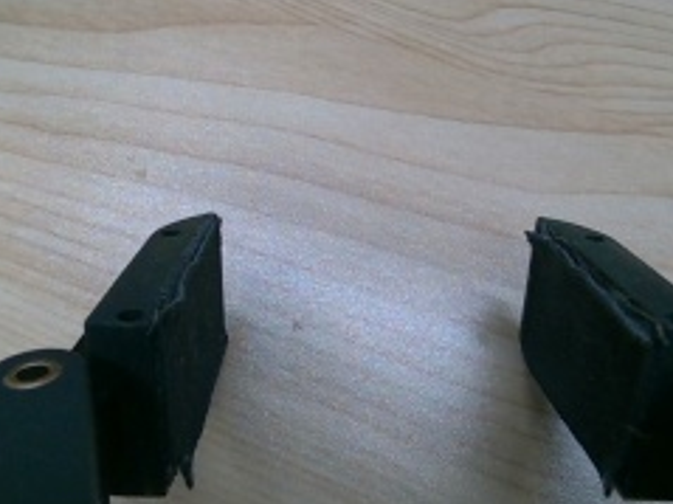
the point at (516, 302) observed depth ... 0.112 m
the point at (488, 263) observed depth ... 0.116 m
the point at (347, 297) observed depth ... 0.112 m
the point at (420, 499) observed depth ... 0.095 m
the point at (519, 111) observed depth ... 0.134 m
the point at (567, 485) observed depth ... 0.097 m
